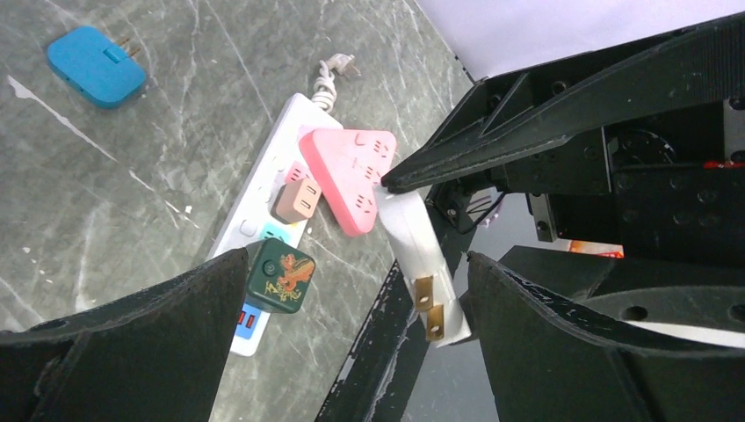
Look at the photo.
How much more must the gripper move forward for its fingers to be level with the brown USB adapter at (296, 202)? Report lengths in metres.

0.167m or so.

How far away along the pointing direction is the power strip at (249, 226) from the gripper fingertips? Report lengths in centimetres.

15.6cm forward.

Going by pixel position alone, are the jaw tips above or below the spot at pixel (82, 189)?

The jaw tips appear below the spot at pixel (82, 189) in the image.

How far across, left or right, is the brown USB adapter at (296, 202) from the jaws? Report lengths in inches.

2.8in to the left, roughly.

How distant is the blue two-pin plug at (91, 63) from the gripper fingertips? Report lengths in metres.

Approximately 0.350m.

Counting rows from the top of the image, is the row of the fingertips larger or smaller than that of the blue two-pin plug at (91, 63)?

The row number is larger for the fingertips.

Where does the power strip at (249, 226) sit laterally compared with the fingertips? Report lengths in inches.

It's 4.8in to the left.

